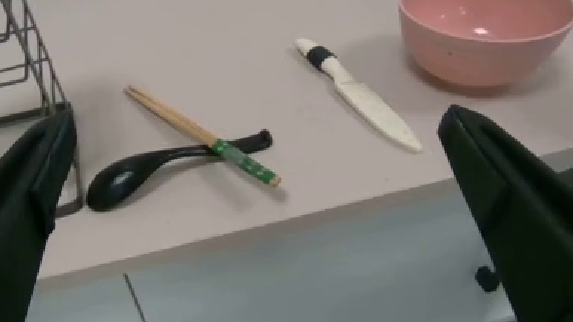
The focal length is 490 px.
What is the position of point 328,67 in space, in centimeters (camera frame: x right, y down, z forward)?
(4.2, -9.6, 50.5)

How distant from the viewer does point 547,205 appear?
0.10m

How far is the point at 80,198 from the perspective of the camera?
0.38 m

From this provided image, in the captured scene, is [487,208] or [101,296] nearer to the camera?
[487,208]

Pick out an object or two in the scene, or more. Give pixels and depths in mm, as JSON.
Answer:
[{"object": "black spoon", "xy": [155, 162], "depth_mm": 387}, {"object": "cream knife", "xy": [361, 94], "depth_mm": 468}, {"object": "pink bowl", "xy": [484, 21], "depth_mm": 527}]

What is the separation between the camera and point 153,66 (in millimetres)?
543

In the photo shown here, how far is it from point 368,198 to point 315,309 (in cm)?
16.7

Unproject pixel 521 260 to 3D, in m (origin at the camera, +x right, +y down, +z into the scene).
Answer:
(0.046, 0.020, 0.102)

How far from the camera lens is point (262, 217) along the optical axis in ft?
1.22

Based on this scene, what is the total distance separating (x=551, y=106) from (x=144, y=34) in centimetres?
45.3

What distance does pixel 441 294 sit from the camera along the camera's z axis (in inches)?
21.67

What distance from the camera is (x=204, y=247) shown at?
1.181ft

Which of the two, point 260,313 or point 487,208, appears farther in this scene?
point 260,313

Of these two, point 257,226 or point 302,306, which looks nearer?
point 257,226

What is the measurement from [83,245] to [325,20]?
40.1cm

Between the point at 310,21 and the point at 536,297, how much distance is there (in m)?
0.55

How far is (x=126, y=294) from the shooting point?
38.7cm

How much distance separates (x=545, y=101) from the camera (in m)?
0.47
